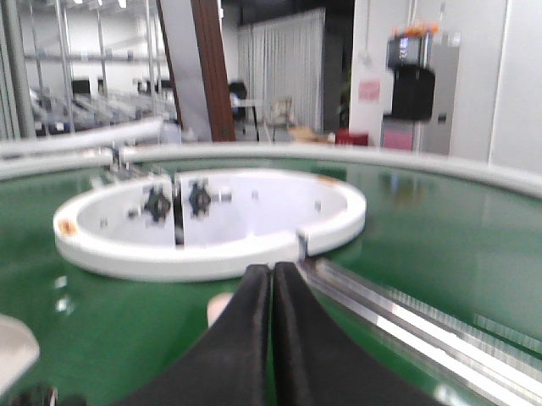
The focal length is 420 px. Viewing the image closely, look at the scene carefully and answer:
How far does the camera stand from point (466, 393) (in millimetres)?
404

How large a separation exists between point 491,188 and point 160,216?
2.894 feet

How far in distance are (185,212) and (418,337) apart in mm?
755

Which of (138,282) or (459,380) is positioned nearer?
(459,380)

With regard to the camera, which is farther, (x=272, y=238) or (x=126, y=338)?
(x=272, y=238)

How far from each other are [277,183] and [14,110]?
71.28 inches

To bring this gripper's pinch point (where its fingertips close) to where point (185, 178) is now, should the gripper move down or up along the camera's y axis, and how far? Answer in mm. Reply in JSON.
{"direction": "up", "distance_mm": 62}

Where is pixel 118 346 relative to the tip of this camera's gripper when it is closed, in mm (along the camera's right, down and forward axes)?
(-172, 146, 354)

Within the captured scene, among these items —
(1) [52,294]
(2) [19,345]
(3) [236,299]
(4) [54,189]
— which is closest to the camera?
(3) [236,299]

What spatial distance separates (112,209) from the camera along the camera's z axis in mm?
956

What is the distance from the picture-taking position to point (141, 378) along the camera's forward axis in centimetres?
42.6

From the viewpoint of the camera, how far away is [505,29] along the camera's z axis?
2.913m

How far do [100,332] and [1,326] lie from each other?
0.335 ft

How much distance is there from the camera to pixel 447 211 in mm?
957

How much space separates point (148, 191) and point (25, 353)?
614mm

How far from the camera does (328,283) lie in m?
0.623

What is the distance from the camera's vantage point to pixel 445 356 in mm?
458

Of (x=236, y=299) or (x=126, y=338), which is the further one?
(x=126, y=338)

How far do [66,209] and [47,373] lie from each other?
0.470m

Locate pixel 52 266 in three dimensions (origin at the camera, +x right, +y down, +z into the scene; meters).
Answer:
(-0.350, 0.122, 0.673)

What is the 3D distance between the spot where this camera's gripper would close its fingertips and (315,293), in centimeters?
49.1

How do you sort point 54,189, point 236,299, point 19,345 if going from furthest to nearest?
point 54,189, point 19,345, point 236,299

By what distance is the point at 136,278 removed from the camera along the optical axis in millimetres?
624

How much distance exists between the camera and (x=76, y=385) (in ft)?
1.368

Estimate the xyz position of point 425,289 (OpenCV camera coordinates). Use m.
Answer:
(0.219, 0.143, 0.605)

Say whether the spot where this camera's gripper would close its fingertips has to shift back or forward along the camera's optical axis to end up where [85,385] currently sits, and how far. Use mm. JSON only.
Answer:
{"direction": "forward", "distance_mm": 297}

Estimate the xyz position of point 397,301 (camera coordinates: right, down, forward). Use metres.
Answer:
(0.169, 0.151, 0.572)
